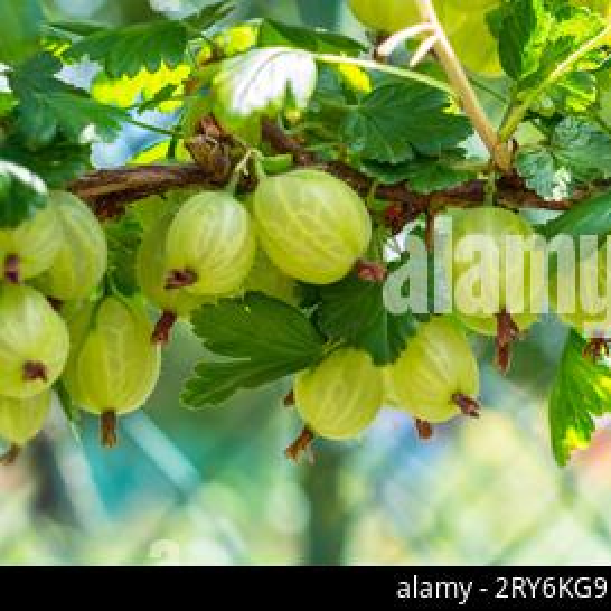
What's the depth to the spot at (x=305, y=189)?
~0.380 m
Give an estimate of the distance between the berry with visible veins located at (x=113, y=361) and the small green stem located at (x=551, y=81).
~0.091 m
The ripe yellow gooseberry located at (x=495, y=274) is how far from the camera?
~0.386 m
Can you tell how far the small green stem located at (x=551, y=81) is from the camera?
~0.389 m
